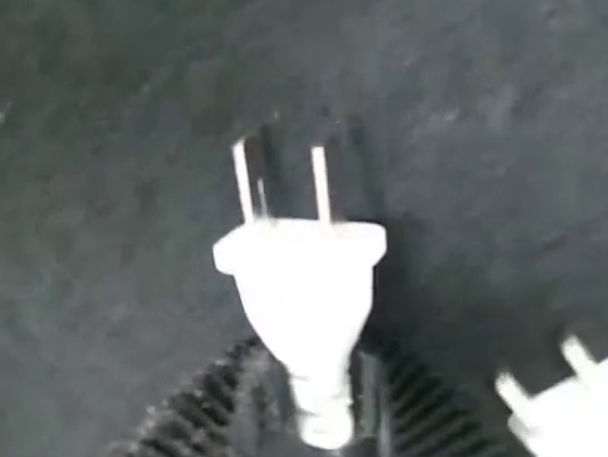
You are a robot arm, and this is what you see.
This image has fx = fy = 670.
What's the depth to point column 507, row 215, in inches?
4.0in.

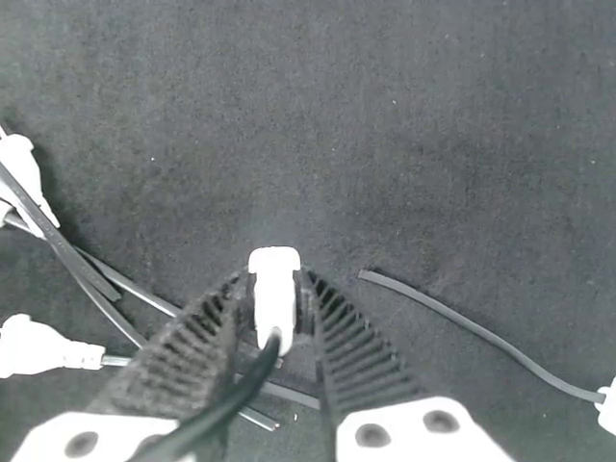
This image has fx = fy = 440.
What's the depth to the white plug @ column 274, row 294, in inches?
4.7in.

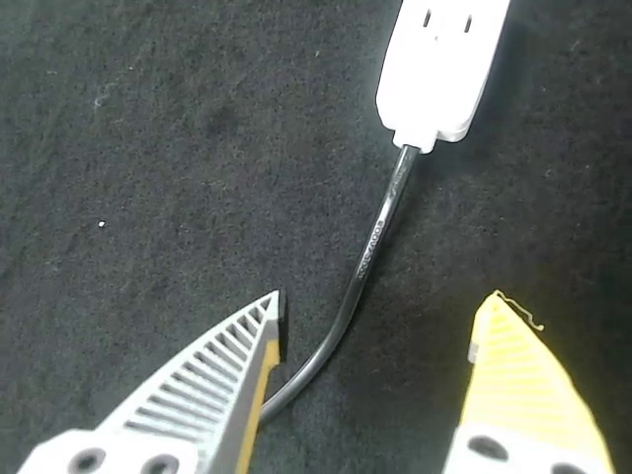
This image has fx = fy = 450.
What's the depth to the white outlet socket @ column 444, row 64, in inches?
5.2in.

